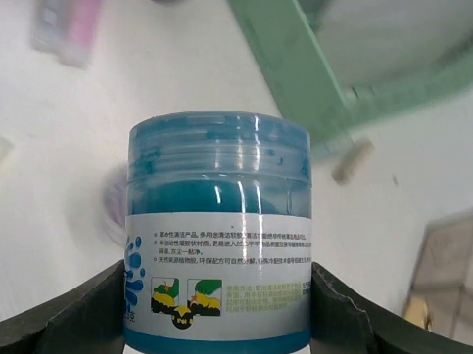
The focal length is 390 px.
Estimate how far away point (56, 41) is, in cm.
33.8
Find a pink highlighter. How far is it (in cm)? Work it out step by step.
Pixel: (75, 49)
Endpoints: (69, 21), (95, 28)
Size in the image = sqrt((95 - 69)^2 + (28 - 21)^2) = 27 px
Actual size ≈ 2.3 cm
Depth = focal length * actual size / size in the image = 390 * 2.3 / 27 = 33.2 cm
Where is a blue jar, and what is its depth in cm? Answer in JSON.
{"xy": [219, 222], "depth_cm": 10.5}
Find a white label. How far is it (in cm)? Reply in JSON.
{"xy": [211, 276], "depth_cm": 10.4}
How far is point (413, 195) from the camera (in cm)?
43.0
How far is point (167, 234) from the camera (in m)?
0.11
